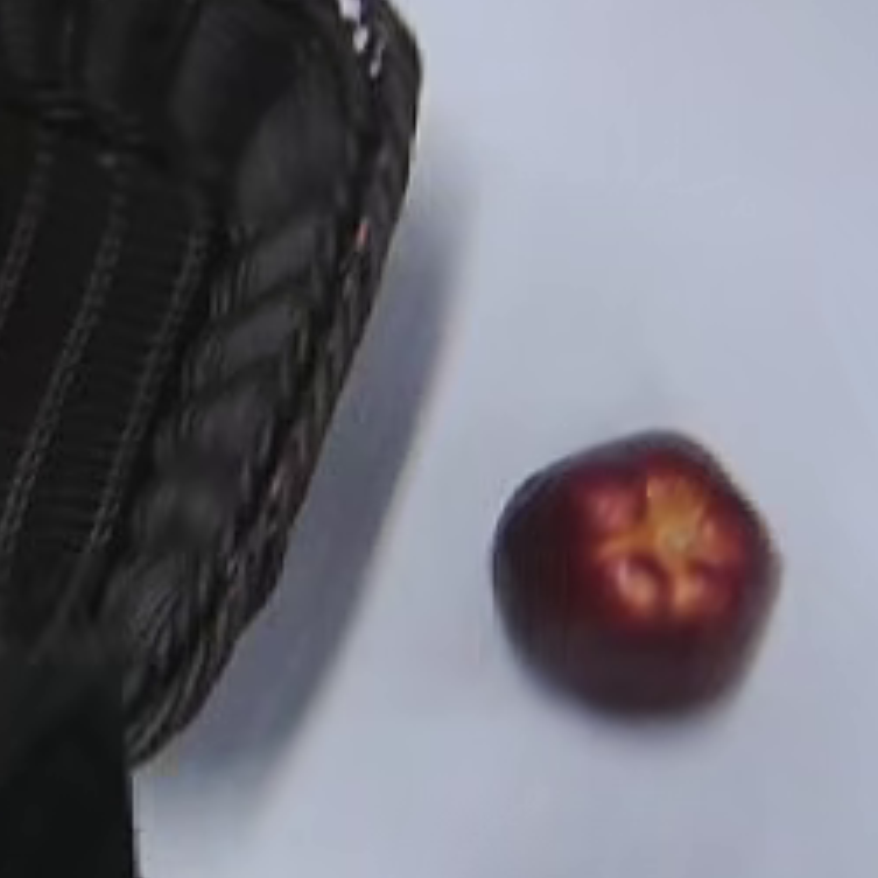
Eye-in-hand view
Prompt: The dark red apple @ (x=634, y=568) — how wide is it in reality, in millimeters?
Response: 63mm, roughly.

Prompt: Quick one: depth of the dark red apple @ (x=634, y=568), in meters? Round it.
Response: I'd say 0.38m.

